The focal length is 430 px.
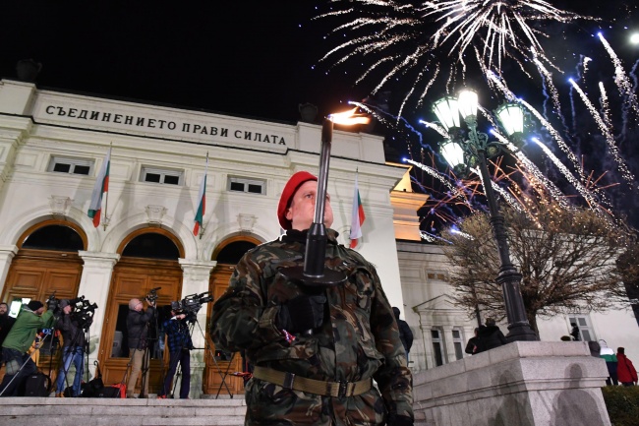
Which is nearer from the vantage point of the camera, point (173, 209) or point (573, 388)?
point (573, 388)

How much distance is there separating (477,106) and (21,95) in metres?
15.1

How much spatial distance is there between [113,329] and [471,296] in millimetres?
14562

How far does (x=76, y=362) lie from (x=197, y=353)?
13.0ft

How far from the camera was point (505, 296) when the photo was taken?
711 cm

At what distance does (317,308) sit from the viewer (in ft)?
5.89

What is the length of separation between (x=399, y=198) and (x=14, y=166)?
22.3 metres

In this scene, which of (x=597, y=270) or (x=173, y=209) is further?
(x=597, y=270)

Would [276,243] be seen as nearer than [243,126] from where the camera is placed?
Yes

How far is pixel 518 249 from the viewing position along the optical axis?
19031mm

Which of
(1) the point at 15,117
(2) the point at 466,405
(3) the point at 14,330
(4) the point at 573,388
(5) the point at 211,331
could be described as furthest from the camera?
(1) the point at 15,117

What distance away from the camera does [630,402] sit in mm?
8484

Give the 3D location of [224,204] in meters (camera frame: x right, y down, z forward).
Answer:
(-3.39, -0.32, 15.24)

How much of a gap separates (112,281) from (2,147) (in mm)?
5726

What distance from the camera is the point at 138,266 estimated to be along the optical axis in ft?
45.5

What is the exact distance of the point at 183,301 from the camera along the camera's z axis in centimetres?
990

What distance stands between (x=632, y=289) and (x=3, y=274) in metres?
28.2

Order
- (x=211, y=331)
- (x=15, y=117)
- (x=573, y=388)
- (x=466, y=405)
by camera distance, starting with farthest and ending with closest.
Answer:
1. (x=15, y=117)
2. (x=466, y=405)
3. (x=573, y=388)
4. (x=211, y=331)

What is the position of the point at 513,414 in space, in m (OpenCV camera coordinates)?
(2.54, 2.63, 5.57)

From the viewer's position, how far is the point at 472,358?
673cm

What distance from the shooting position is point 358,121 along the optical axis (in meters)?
2.10

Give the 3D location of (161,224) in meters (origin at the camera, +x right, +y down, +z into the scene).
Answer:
(-5.29, 0.40, 14.30)

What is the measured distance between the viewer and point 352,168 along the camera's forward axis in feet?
56.1
